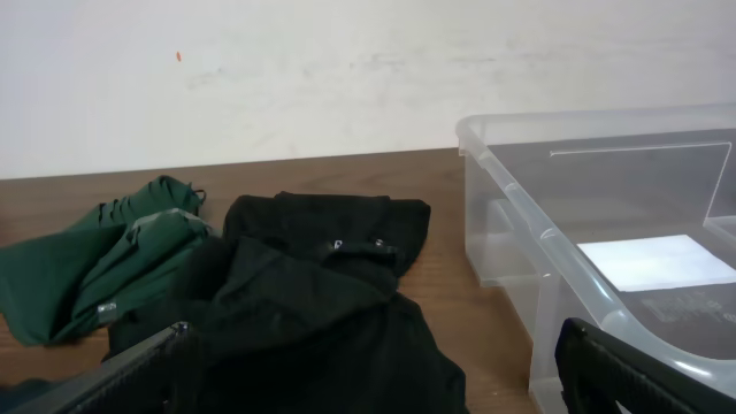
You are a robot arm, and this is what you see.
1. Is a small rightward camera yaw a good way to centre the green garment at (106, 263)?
no
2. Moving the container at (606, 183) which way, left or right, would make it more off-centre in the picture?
right
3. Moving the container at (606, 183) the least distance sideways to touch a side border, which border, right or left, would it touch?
right
